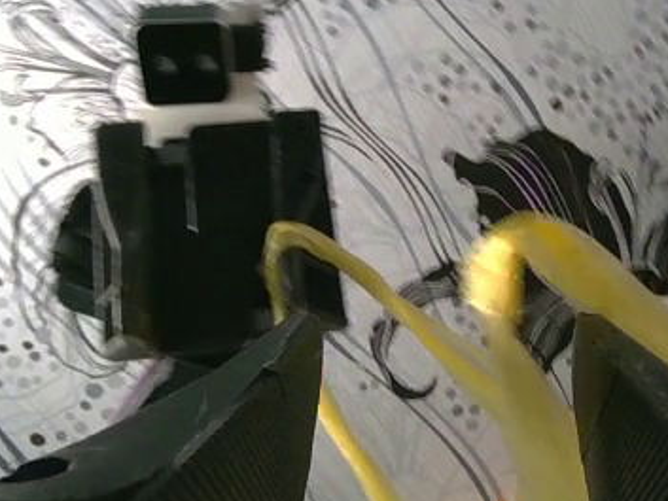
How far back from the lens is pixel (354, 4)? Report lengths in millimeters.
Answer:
766
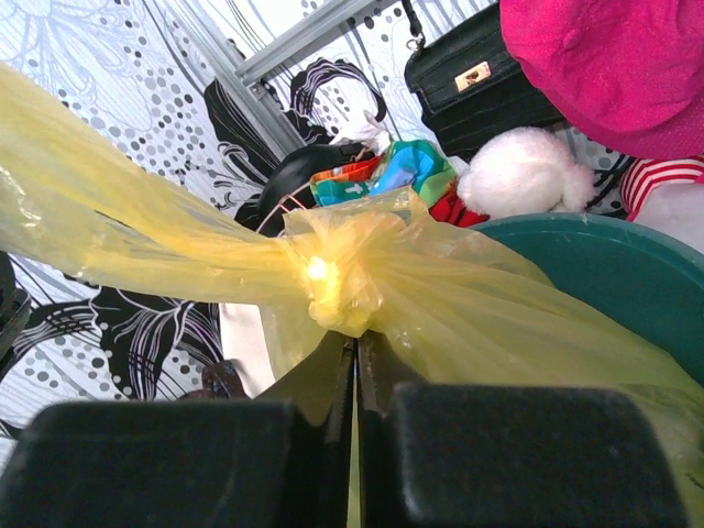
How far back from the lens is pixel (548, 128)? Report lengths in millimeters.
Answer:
522
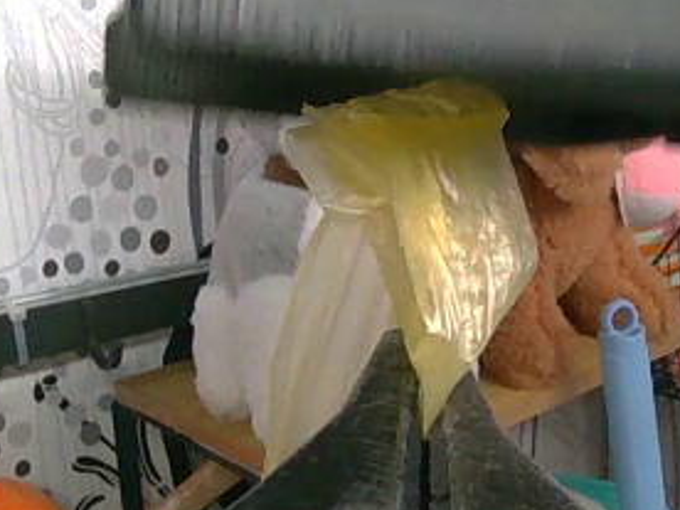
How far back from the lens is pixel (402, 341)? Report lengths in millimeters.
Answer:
140
